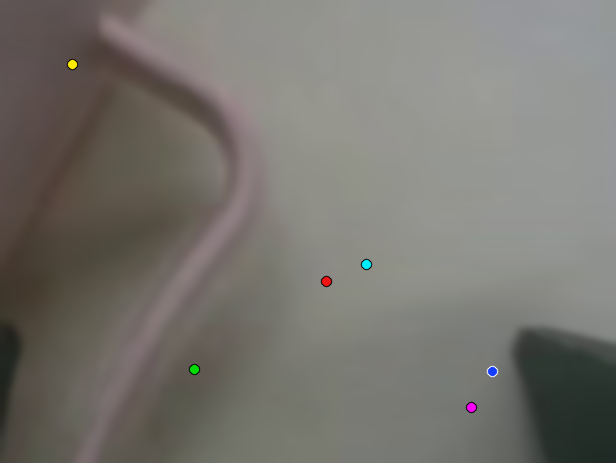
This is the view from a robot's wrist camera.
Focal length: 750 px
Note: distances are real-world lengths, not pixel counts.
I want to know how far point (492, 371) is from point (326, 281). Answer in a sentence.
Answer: Point (492, 371) and point (326, 281) are 2.6 centimeters apart.
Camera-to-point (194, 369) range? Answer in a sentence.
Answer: The z-distance from the camera to point (194, 369) is 10.5 centimeters.
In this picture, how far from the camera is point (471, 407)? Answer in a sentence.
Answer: Relative to the camera, point (471, 407) sits at a depth of 10.2 centimeters.
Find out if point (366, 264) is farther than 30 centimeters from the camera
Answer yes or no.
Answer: No.
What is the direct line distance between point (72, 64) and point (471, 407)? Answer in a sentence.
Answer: The segment joining point (72, 64) and point (471, 407) has a length of 6.7 centimeters.
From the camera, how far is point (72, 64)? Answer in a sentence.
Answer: The distance between the lens and point (72, 64) is 8.3 centimeters.
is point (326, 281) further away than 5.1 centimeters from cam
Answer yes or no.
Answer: Yes.
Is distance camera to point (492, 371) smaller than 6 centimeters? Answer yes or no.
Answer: No.
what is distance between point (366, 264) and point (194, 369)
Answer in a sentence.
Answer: The real-world distance between point (366, 264) and point (194, 369) is approximately 2.9 centimeters.
